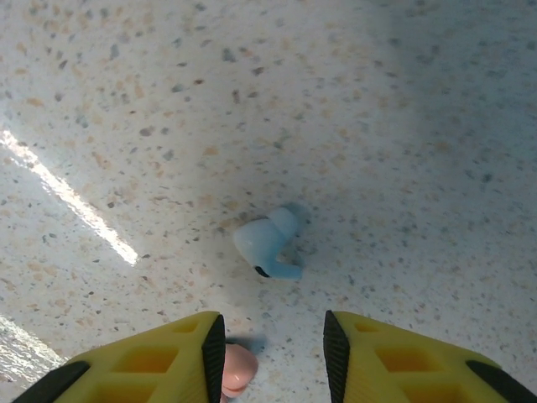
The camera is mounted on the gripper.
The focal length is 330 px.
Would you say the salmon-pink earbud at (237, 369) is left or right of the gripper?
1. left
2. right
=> 1
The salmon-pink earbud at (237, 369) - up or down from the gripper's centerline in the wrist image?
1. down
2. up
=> 1
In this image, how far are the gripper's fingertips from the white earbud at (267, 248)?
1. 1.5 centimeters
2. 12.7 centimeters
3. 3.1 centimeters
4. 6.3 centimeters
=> 3
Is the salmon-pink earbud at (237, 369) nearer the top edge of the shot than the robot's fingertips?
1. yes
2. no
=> 2
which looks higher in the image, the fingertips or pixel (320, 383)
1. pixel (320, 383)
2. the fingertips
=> 2
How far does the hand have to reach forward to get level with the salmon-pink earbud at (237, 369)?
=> 2.0 centimeters
